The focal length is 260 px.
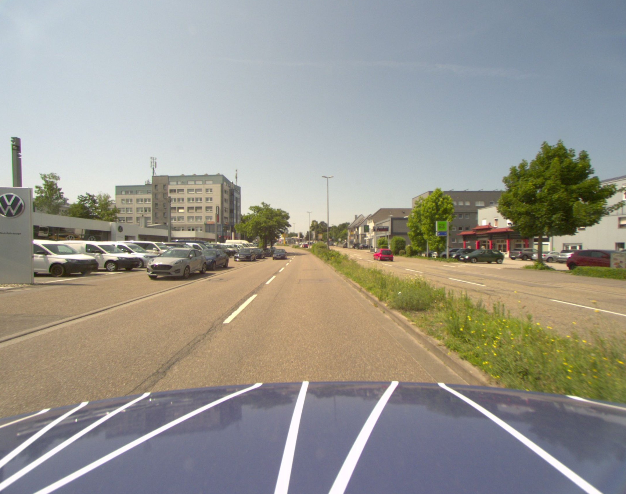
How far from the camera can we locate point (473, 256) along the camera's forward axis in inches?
1009

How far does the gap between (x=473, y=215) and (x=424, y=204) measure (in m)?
39.1

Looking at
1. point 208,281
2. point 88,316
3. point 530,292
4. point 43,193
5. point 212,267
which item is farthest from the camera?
point 43,193

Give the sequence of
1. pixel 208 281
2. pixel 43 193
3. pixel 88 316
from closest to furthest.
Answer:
pixel 88 316 < pixel 208 281 < pixel 43 193

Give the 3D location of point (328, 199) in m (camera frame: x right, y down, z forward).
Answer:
(1.80, -5.86, 33.05)

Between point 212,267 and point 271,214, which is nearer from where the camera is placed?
point 212,267

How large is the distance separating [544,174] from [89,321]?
22389 millimetres

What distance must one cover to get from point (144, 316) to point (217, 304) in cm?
191

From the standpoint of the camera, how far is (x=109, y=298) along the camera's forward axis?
852 cm

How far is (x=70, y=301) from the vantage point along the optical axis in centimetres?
793

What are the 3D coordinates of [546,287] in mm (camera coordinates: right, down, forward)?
(10367, 1807, 12065)

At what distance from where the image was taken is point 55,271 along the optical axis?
1218 cm

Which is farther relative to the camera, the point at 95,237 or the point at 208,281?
the point at 95,237

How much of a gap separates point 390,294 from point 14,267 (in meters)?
13.7

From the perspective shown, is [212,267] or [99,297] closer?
[99,297]

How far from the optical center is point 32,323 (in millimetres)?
5795

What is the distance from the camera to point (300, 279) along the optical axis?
1371 centimetres

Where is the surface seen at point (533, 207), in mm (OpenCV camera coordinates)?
(12739, -2264, 15724)

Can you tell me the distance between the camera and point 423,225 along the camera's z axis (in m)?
31.0

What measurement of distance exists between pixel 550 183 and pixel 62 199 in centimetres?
8933

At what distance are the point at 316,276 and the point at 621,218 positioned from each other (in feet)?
120

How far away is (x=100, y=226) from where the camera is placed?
30.2 m

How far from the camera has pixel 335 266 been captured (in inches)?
736
